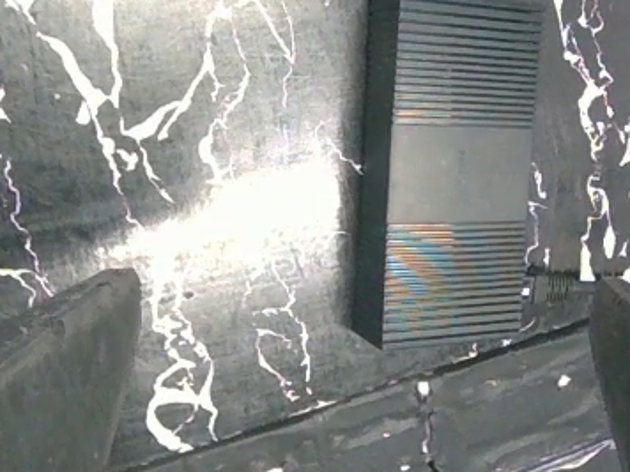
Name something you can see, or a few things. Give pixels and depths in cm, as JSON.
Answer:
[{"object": "ribbed black brick", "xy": [448, 167], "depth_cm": 29.6}]

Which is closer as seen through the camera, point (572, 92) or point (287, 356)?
point (287, 356)

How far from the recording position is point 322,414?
332 millimetres

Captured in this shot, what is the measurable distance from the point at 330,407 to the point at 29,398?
237mm

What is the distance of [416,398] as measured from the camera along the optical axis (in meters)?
0.346

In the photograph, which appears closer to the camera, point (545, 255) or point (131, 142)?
point (131, 142)

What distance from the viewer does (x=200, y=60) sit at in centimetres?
28.3

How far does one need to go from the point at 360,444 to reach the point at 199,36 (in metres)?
0.186

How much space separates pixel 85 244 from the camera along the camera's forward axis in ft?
0.928

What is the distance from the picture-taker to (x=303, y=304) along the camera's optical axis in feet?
1.035

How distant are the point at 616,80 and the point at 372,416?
0.192m

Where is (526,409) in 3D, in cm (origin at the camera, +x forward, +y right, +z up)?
(36.7, 10.3, -8.4)

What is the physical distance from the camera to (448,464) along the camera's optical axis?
357 millimetres

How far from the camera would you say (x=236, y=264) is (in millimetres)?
303

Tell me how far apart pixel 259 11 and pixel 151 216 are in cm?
8.7

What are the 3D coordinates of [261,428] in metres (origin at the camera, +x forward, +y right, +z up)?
(0.325, -0.022, -0.080)

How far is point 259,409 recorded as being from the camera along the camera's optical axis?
31.7 cm

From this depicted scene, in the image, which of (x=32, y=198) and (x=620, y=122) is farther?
(x=620, y=122)
